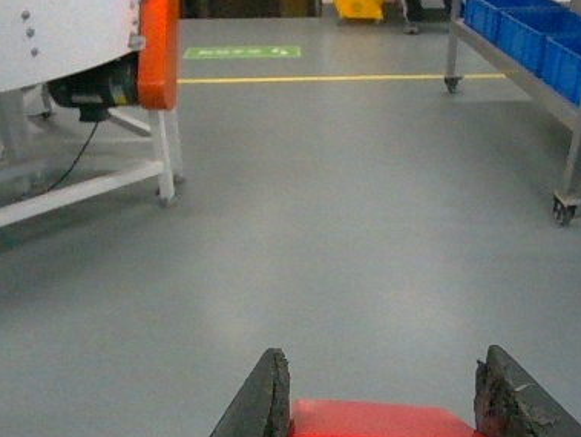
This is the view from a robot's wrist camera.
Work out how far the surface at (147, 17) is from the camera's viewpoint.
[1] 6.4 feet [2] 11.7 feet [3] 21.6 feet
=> 1
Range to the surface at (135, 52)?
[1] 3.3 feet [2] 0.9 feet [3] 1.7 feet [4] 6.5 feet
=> 4
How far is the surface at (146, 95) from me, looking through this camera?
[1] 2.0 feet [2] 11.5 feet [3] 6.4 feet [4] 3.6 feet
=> 3
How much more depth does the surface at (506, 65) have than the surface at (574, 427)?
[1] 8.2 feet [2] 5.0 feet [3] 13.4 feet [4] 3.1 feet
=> 1
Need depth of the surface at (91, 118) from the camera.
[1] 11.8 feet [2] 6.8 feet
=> 2
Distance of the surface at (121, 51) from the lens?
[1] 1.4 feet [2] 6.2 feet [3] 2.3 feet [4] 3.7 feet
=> 2
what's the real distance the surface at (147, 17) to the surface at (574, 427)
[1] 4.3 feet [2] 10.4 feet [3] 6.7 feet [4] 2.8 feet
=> 3
